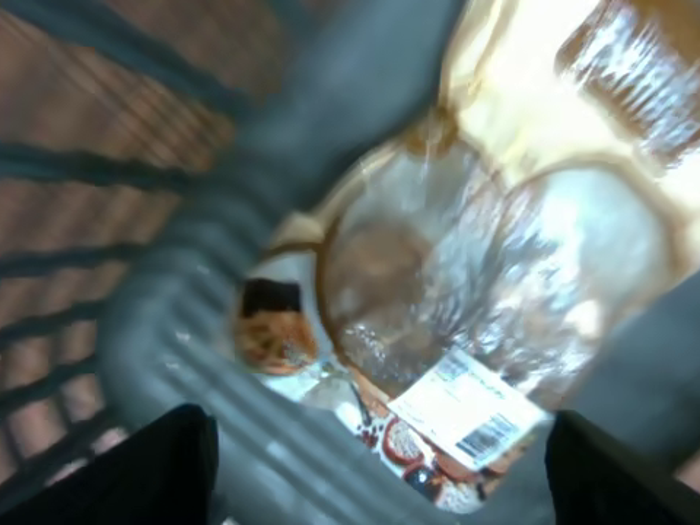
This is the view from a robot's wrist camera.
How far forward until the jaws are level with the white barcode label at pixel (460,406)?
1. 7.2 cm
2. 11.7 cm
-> 1
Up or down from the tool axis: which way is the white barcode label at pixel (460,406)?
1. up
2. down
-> 2
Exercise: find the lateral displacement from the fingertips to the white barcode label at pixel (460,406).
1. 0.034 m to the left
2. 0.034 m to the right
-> 2
